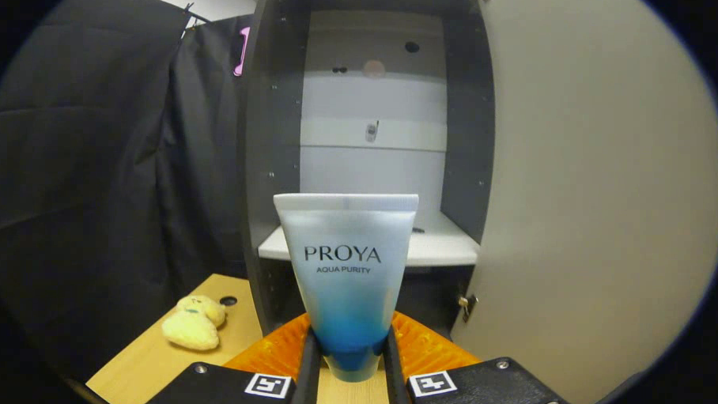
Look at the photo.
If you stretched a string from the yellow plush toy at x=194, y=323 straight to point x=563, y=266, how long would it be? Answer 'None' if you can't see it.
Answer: 62.9 centimeters
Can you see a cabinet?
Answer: yes
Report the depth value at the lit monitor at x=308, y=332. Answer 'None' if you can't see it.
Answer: None
